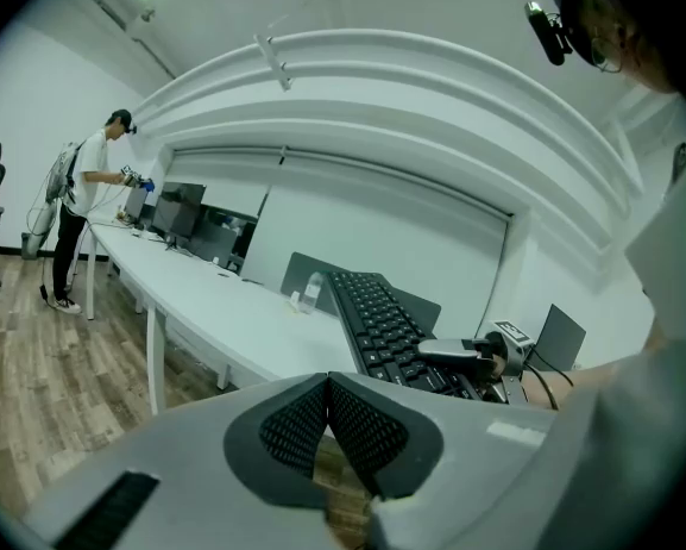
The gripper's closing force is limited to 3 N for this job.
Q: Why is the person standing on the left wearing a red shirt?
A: The shirt is white, not red.
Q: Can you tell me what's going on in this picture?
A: A wide-angle gripper camera looks over a bright room with a long white table, where a black keyboard is held up close by and a person wearing a backpack stands at the far end.
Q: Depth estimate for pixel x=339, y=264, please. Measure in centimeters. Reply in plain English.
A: Maybe 118.0 centimetres.
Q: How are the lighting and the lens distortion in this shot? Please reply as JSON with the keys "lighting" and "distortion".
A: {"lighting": "bright", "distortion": "strong fisheye"}
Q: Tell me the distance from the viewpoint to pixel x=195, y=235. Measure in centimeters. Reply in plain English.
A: The camera is 101.7 centimetres from pixel x=195, y=235.
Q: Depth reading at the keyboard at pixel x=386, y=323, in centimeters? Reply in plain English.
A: 27.4 centimetres, roughly.
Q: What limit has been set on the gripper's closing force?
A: The closing force is limited to 3 N.
